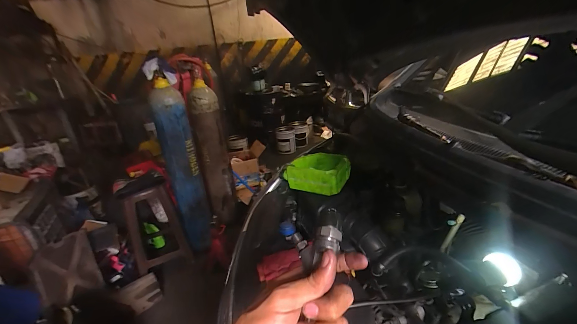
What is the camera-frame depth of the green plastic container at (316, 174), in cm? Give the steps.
Edge pixels: (284, 169), (349, 177)
Real size across the line of sight: about 23.4 cm
Size in the image = sqrt((349 - 284)^2 + (177 - 169)^2) = 65 px
Focal length: about 260 px
Distance from the camera = focal length * real size / size in the image = 260 * 23.4 / 65 = 93.6 cm
